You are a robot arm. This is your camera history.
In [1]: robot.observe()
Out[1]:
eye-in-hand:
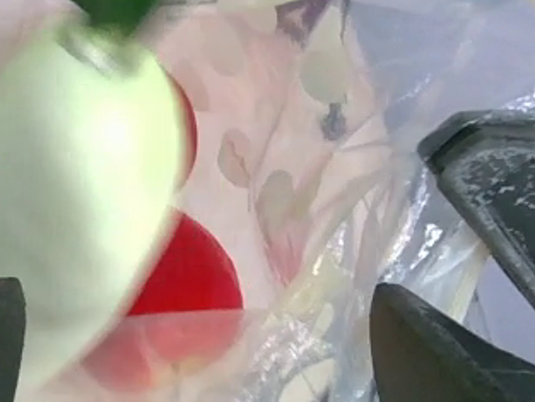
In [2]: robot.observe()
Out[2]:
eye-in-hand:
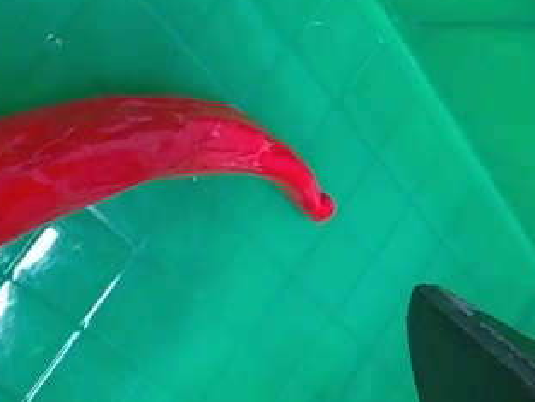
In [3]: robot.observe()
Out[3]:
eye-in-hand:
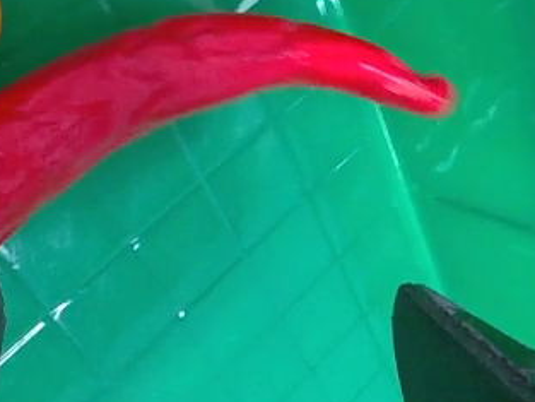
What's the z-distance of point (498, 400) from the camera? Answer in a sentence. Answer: Point (498, 400) sits about 4.0 inches away.
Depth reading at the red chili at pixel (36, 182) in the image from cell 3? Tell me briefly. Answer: Roughly 4.9 inches.
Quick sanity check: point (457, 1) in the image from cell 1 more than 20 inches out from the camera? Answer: No.
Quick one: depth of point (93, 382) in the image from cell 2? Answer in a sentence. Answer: That's 8.0 inches.
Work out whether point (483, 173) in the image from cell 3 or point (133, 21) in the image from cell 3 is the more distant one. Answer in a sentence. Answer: Point (483, 173) in the image from cell 3 is the farther one.
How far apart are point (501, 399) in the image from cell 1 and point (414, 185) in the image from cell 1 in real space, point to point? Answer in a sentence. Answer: The distance is about 3.2 inches.
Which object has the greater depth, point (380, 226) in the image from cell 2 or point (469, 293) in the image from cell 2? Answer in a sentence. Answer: Point (469, 293) in the image from cell 2 is further.
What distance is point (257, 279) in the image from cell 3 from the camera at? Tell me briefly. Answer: Maybe 8.3 inches.
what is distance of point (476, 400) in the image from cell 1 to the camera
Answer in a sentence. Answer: That's 3.8 inches.
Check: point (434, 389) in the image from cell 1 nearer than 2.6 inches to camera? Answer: No.
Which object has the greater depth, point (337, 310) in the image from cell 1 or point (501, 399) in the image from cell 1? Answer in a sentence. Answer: I think point (337, 310) in the image from cell 1.
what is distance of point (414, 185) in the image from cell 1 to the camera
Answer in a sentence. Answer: Point (414, 185) in the image from cell 1 sits about 6.6 inches away.
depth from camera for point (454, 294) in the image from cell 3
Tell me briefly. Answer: 10.5 inches, roughly.
